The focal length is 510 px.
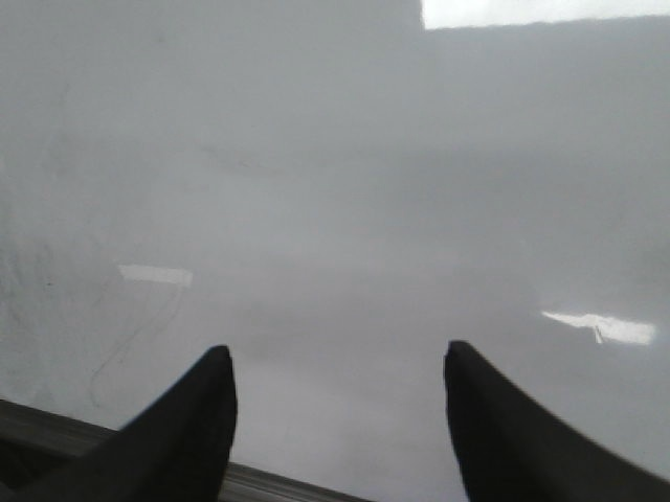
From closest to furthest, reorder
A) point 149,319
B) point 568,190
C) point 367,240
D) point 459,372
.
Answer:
1. point 459,372
2. point 568,190
3. point 367,240
4. point 149,319

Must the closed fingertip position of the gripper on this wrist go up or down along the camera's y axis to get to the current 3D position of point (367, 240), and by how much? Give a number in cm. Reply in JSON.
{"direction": "up", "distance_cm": 3.2}

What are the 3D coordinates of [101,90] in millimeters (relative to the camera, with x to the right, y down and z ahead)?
(-134, -84, 292)

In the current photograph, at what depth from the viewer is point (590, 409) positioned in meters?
0.221

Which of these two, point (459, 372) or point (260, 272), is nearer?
point (459, 372)

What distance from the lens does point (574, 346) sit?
0.223 m

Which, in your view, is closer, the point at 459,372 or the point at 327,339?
the point at 459,372

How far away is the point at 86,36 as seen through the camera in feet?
0.965

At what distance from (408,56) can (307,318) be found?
0.445 ft

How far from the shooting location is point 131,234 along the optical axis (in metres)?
0.287

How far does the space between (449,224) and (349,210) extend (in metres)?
0.049

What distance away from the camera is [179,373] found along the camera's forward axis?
0.911 ft

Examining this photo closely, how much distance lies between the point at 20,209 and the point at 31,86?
2.90 inches

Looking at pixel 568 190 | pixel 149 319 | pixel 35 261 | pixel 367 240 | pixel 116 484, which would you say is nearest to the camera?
pixel 116 484

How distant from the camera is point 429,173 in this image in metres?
0.240

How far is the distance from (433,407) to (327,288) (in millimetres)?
75

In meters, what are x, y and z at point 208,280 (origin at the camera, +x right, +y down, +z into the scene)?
(-0.069, 0.022, 0.273)

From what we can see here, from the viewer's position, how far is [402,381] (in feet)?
0.799

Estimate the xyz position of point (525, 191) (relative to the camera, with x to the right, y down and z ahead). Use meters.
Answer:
(0.082, -0.021, 0.228)

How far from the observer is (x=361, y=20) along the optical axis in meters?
0.247

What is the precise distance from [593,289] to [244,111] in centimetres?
18.6

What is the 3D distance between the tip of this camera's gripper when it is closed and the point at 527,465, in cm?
4.8

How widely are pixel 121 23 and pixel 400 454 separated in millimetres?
271

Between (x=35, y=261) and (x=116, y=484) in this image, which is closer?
(x=116, y=484)

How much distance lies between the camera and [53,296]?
0.990 ft

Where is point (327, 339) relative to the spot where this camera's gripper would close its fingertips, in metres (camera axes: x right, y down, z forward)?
(-0.007, 0.018, 0.137)

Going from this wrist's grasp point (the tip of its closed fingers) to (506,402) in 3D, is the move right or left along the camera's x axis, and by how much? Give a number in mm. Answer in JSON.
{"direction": "right", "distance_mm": 29}
